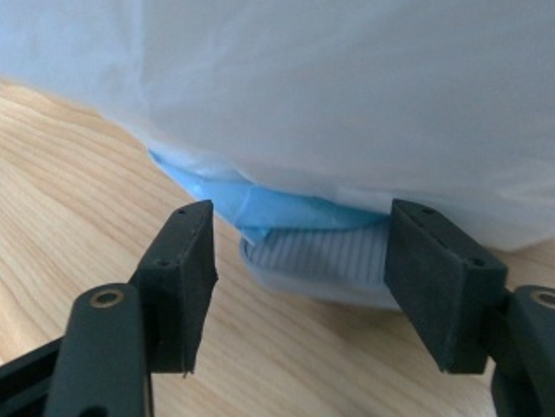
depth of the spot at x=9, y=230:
210 millimeters
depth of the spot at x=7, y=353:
157 millimeters
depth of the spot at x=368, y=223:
106 millimeters
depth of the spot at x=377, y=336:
130 millimeters
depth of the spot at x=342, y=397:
120 millimeters
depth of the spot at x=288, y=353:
132 millimeters
